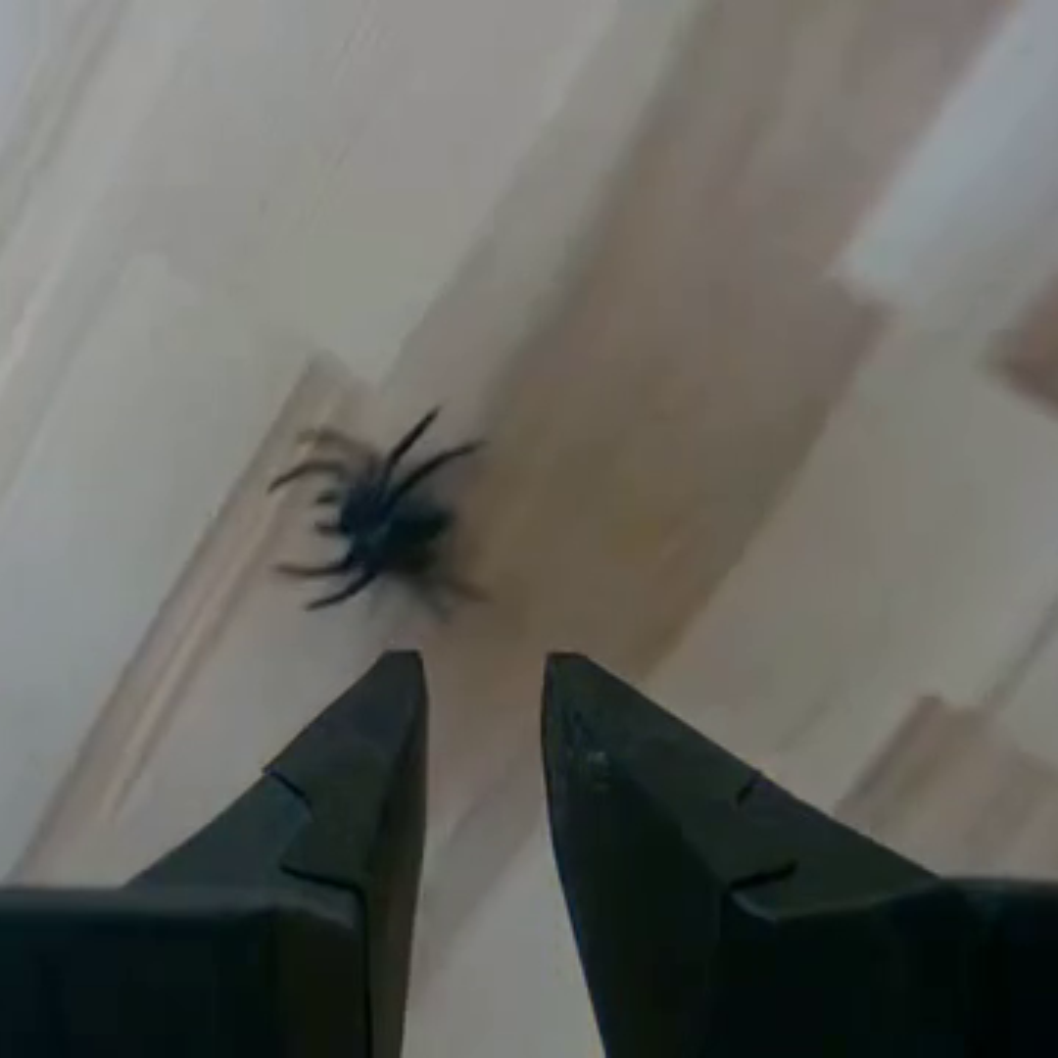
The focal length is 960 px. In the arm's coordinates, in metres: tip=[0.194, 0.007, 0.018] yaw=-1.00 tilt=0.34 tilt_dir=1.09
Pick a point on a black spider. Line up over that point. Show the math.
Black spider: pixel (377, 524)
Spot straight below the gripper: (514, 653)
Gap right in the image ≈ -0.020 m
Gap up in the image ≈ 0.019 m
Image right, in the arm's axes = (cos(yaw), sin(yaw)) = (cos(-1.00), sin(-1.00)) = (0.540, -0.841)
Image up, in the arm's axes = (-sin(yaw), cos(yaw)) = (0.841, 0.540)
Move = gap right × image right + gap up × image up = -0.020 × (0.540, -0.841) + 0.019 × (0.841, 0.540) = (0.005, 0.027) m
Target = tip + move = (0.194, 0.007) + (0.005, 0.027) = (0.199, 0.034) m
Distance to move = √(0.005² + 0.027²) = 0.027 m
Lined up to begin with (within 0.02 m)? 0.027 ≥ 0.02, so no
